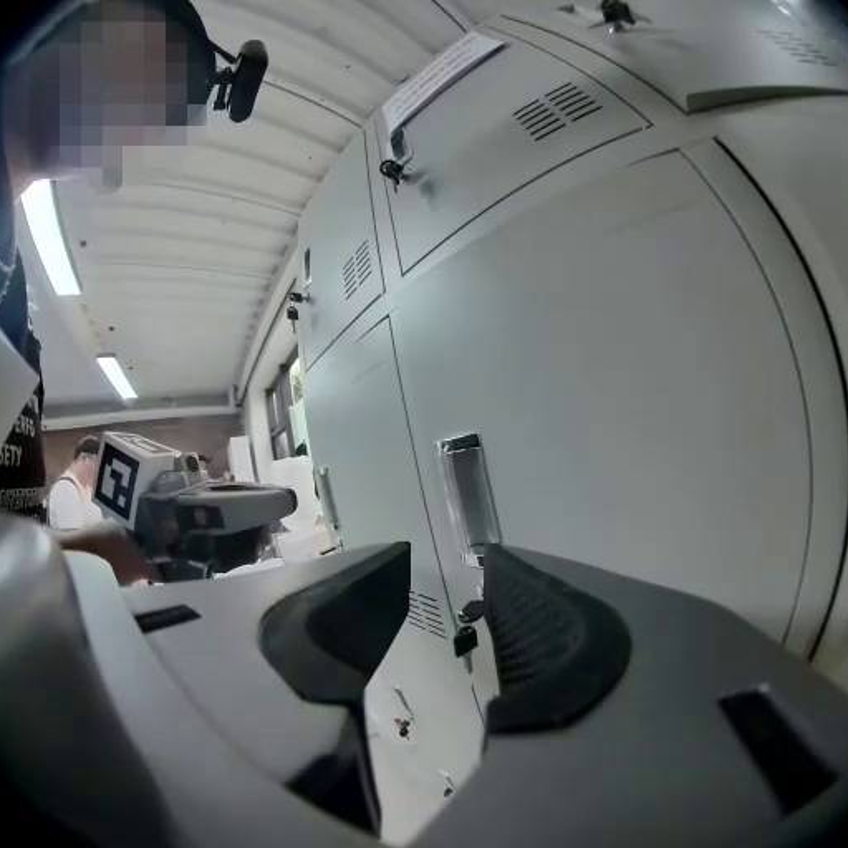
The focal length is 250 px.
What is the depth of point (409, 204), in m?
0.230
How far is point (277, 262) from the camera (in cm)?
167.3
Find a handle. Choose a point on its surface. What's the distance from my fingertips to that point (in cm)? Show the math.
Where the fingertips would meet: at (430, 539), depth ≈ 10.7 cm
Handle: at (466, 492), depth ≈ 19.9 cm
Ahead = object depth - fingertip depth = 19.9 - 10.7 = 9.2 cm
Right of the fingertips ≈ 2.4 cm
Down from the fingertips ≈ 0.5 cm
Straight-line distance = √(ahead² + right² + down²) = √(9.2² + 2.4² + 0.5²) = 9.5 cm
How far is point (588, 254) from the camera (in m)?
0.128
